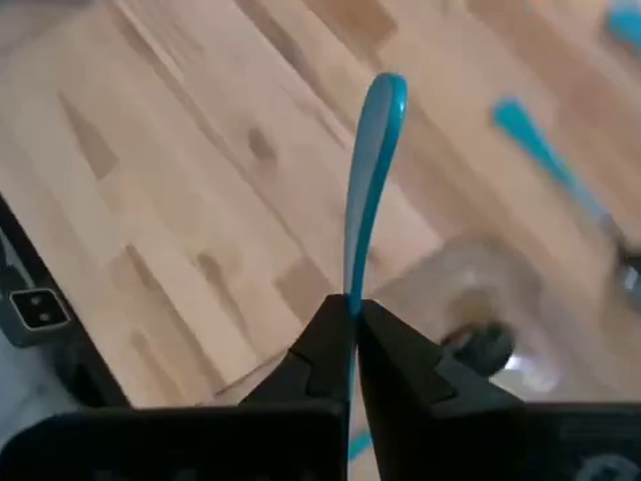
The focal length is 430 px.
- Identify the one closer to the camera: the surface at 480,43 or the surface at 67,48. Use a full sentence.
- Between the surface at 480,43 and the surface at 67,48, the lens is nearest to the surface at 480,43.
- Does the surface at 374,341 appear deeper in the image than the surface at 517,261? Write 1 for yes and 0 for no.
- 0
- Say how far the surface at 67,48 is from the surface at 327,139. Use a full sentence.
- A straight line from the surface at 67,48 to the surface at 327,139 would be 310 millimetres long.
- What depth does the camera see the surface at 512,111 at? Use a full sentence.
- The surface at 512,111 appears at a camera distance of 328 millimetres.
- How much is the distance from the surface at 512,111 to the surface at 517,261? Use a full sentence.
- The actual distance between the surface at 512,111 and the surface at 517,261 is close to 114 millimetres.
- The surface at 58,74 from the surface at 374,341, distance? Use a full sentence.
- As the crow flies, the surface at 58,74 to the surface at 374,341 is 511 millimetres.
- Which has the larger distance to the camera, the surface at 327,139 or the surface at 58,74? Use a full sentence.
- Between the surface at 327,139 and the surface at 58,74, the object deeper in the scene is the surface at 58,74.
